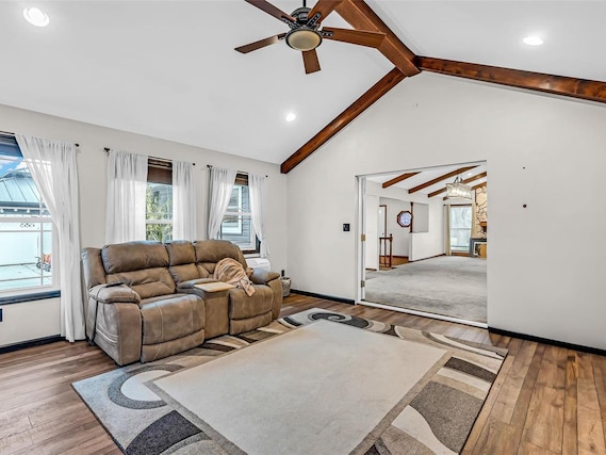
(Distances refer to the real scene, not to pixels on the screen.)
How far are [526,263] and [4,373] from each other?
543 centimetres

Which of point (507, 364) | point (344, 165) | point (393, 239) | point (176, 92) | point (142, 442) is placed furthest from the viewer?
point (393, 239)

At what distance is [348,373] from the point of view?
108 inches

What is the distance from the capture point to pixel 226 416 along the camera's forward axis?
2112mm

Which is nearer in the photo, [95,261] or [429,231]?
[95,261]

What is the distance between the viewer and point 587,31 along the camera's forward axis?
2668mm

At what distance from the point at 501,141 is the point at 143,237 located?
15.4 feet

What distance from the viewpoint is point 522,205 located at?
12.7 feet

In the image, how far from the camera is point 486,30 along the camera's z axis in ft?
10.3

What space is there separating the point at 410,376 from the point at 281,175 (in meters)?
4.38

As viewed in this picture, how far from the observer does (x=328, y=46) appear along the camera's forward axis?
380 centimetres

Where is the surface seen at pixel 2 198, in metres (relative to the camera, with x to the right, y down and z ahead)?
(-3.18, -0.30, 3.25)

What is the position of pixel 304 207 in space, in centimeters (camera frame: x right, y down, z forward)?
(1, -38, 602)

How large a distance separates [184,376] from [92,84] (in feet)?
9.98

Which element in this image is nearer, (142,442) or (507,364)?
(142,442)

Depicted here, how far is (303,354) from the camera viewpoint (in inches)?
124

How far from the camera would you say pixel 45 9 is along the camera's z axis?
8.00 ft

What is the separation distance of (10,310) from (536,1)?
550 centimetres

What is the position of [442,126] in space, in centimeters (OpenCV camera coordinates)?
(191, -139, 445)

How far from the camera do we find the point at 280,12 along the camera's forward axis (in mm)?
2294

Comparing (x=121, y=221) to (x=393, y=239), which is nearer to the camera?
(x=121, y=221)

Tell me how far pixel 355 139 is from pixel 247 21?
2.62 metres

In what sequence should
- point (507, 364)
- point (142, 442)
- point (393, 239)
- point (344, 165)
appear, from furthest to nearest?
point (393, 239), point (344, 165), point (507, 364), point (142, 442)
